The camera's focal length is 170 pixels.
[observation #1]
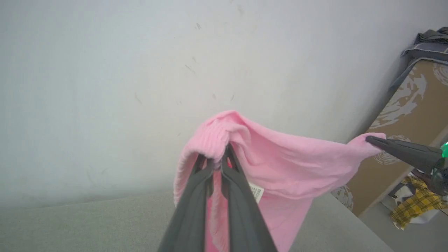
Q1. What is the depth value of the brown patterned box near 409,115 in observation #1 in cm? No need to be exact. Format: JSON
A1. {"estimate_cm": 76}

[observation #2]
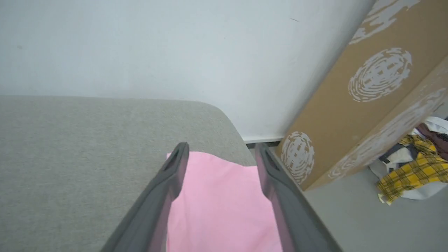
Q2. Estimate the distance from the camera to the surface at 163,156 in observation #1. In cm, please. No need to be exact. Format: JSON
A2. {"estimate_cm": 53}

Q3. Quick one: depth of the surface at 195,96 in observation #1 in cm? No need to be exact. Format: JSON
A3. {"estimate_cm": 47}

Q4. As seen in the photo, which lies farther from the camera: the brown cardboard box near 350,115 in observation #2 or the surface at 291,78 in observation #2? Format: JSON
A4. {"estimate": "surface at 291,78 in observation #2"}

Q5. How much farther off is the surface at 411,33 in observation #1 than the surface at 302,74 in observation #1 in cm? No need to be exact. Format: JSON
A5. {"estimate_cm": 16}

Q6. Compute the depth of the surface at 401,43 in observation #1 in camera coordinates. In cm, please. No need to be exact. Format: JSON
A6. {"estimate_cm": 77}

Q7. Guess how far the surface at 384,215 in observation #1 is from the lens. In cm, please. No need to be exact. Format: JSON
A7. {"estimate_cm": 115}

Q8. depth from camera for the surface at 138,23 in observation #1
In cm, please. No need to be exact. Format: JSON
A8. {"estimate_cm": 34}

